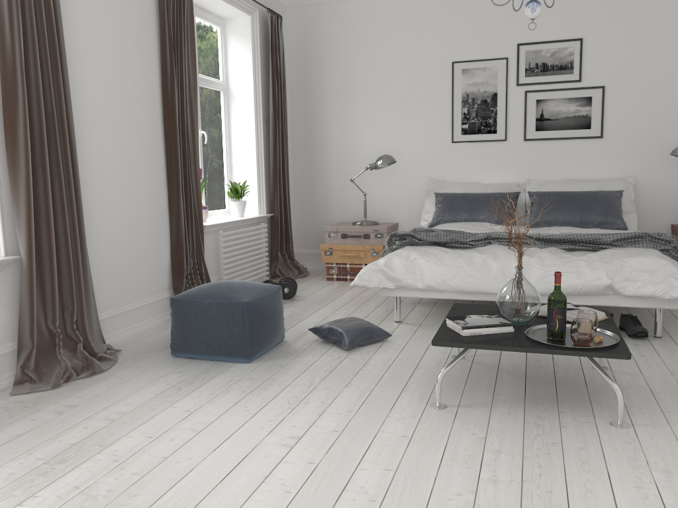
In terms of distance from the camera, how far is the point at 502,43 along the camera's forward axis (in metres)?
5.80

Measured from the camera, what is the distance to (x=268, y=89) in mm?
6035

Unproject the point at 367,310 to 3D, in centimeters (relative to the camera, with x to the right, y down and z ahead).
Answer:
(23, 44, 461)

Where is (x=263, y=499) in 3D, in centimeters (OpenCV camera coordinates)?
(-25, 81, 194)

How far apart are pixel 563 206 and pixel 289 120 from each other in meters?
3.08

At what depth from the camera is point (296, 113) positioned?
21.5 ft

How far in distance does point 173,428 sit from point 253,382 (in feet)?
2.00

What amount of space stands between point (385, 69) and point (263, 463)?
4.90 metres

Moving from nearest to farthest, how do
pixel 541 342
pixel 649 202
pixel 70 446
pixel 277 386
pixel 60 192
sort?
pixel 70 446 → pixel 541 342 → pixel 277 386 → pixel 60 192 → pixel 649 202

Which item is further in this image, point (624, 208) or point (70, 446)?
point (624, 208)

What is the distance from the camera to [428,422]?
2.52 metres

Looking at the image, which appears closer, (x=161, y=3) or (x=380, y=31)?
(x=161, y=3)

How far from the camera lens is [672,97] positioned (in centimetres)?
541

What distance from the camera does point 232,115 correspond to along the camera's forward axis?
5.90 metres

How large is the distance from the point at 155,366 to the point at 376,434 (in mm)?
1513

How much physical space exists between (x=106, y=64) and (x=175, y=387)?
2133mm

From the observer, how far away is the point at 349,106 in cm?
636

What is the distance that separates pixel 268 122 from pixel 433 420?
4234mm

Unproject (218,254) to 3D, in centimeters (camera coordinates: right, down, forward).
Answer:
(-105, 1, 515)

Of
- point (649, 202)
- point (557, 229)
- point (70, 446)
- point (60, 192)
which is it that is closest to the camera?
point (70, 446)

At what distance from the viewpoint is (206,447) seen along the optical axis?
2331mm

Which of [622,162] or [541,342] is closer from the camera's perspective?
[541,342]

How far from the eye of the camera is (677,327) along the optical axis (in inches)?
155
